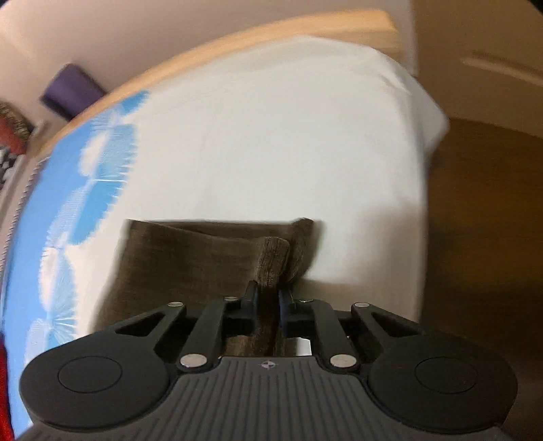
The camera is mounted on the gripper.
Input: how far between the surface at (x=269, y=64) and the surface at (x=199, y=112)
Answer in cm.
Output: 12.1 cm.
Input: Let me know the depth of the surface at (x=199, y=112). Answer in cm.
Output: 32.7 cm.
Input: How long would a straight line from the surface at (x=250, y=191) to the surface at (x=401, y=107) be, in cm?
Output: 17.4 cm.
